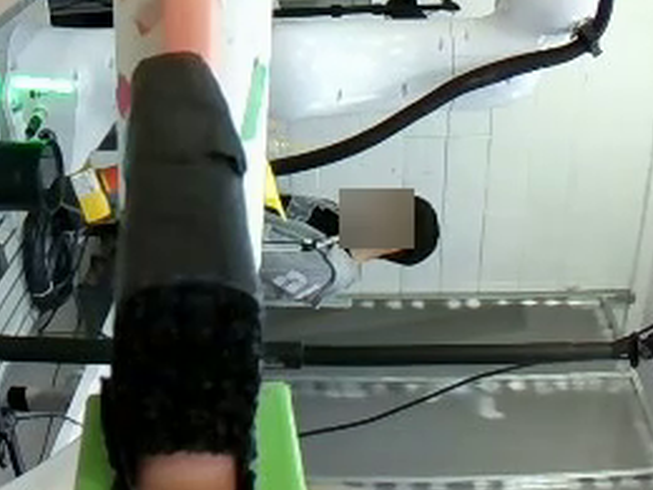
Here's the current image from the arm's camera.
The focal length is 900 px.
Please give distance of the spot at x=583, y=435 from the spot at x=48, y=141. Report lengths in cm. Roughly is fine. Number only.

338

Camera distance of the spot at x=583, y=435, in cm? Roughly is fine. Number only.

386

I'd like the distance from the camera to the spot at x=463, y=31. Report lengths in cm. Roughly is fine. Number only.

104

How much distance separates the camera from the spot at x=516, y=129, in cm? Roughly is fine. Number only.

430

the depth at the spot at x=488, y=433, in cm? Roughly is fine. Number only.

384

